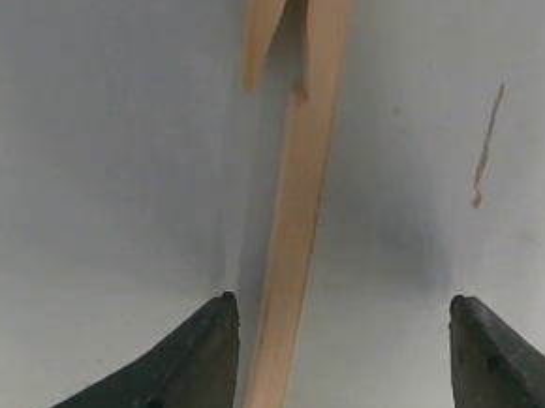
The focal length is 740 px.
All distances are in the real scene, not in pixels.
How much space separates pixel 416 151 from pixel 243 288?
4.7 centimetres

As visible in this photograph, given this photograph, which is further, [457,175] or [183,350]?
[457,175]

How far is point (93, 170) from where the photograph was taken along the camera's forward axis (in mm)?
149

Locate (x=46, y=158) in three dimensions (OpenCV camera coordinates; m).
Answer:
(-0.044, -0.009, 0.149)

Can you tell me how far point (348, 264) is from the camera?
154 mm

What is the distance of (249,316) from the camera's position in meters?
0.161

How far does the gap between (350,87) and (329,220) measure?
0.028 metres

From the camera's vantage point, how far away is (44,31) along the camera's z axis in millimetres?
138

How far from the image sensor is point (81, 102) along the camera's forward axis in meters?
0.143

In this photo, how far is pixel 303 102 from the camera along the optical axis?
0.437 feet

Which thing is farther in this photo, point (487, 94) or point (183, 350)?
point (487, 94)

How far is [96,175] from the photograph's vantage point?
0.490ft

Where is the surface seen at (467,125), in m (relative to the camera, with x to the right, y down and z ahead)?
(0.038, -0.015, 0.139)

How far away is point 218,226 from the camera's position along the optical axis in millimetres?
152

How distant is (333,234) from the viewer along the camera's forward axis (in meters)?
0.151

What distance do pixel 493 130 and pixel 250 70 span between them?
0.156ft

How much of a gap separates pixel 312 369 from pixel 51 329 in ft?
0.191

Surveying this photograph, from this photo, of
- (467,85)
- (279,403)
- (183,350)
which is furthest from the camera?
(279,403)

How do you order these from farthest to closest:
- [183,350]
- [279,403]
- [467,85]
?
1. [279,403]
2. [467,85]
3. [183,350]

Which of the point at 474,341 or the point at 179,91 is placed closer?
the point at 474,341

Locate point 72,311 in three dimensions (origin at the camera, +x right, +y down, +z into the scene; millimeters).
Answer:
(-43, 23, 164)

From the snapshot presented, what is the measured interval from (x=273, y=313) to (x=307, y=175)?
0.032 metres

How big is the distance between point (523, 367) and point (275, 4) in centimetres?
7.1
